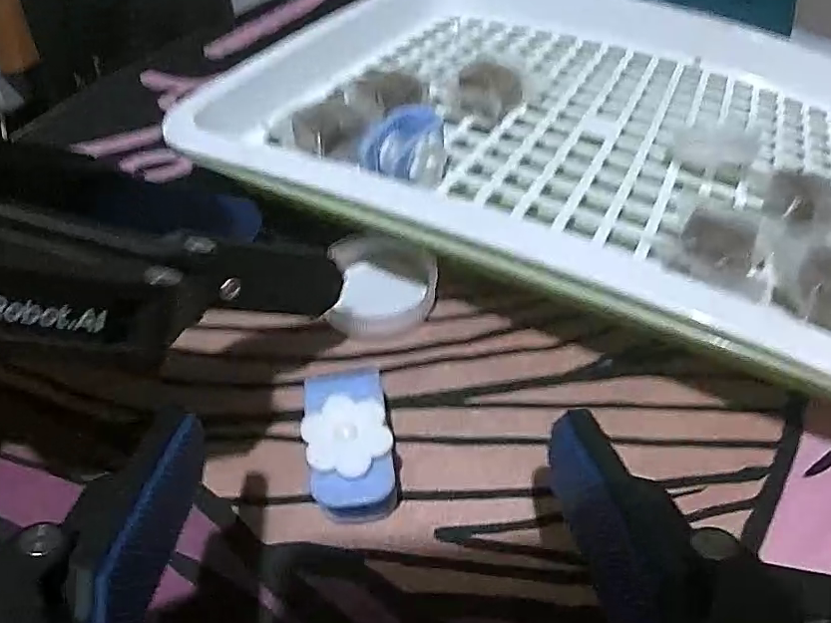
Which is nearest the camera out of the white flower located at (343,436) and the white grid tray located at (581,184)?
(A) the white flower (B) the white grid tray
(A)

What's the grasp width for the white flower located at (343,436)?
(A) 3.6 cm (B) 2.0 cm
(B)

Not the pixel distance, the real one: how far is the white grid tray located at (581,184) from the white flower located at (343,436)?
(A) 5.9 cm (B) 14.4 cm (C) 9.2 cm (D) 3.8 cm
(B)

